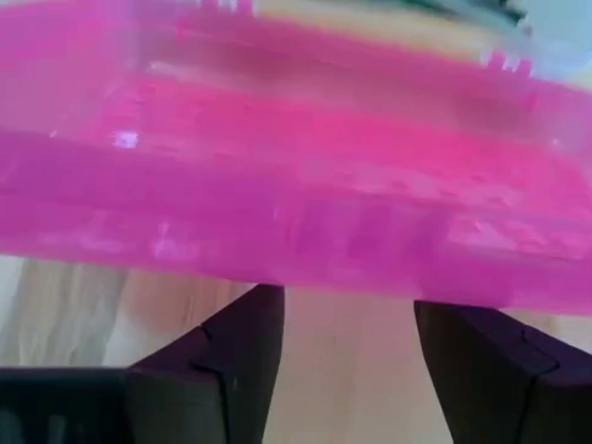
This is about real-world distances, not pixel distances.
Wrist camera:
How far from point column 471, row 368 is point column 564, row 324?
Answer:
Around 5.0 inches.
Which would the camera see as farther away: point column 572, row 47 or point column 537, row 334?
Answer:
Point column 572, row 47.
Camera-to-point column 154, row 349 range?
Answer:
Around 5.5 inches.
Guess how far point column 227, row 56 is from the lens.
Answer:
Around 7.6 inches.
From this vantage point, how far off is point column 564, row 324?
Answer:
Around 6.5 inches.
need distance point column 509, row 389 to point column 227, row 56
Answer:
Around 7.1 inches.
